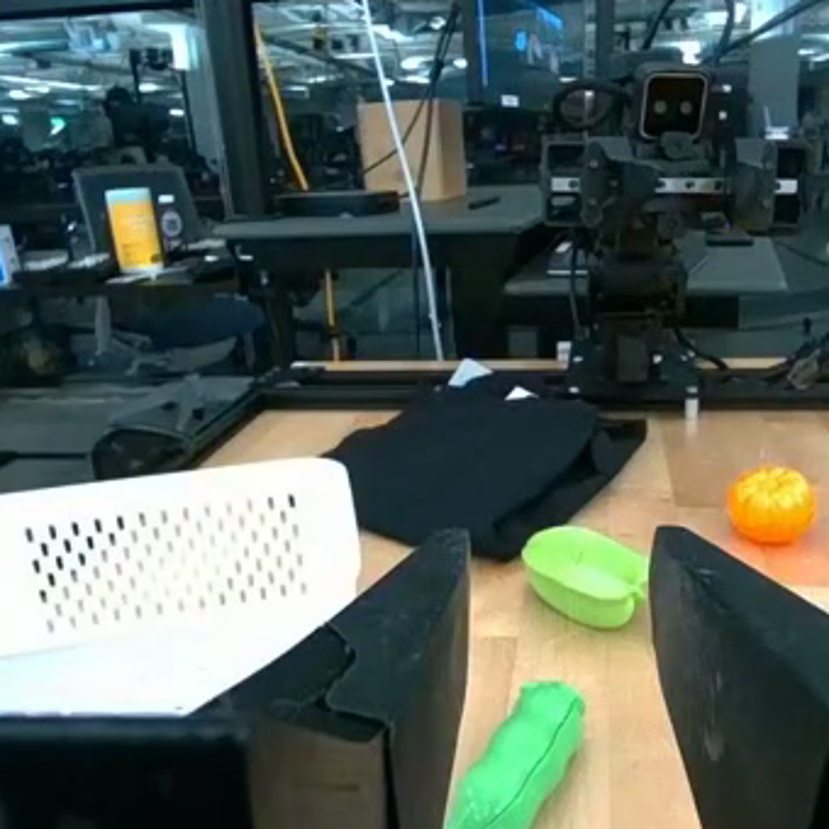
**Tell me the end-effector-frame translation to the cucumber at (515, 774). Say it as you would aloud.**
Zero centimetres to the left, sixteen centimetres down, thirteen centimetres forward.

